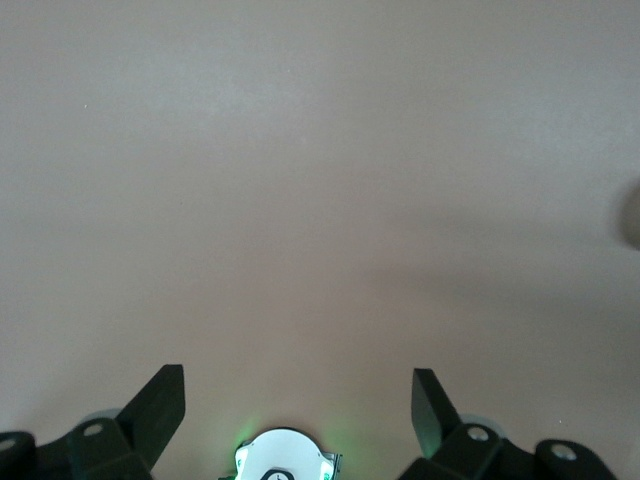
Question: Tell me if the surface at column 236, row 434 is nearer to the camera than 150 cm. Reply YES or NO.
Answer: YES

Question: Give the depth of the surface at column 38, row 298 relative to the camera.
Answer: 69.5 cm

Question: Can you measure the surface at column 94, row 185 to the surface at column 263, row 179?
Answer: 28.6 cm

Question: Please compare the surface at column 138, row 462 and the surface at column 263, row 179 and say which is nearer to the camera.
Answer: The surface at column 138, row 462

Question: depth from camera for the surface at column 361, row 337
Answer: 67.2 cm

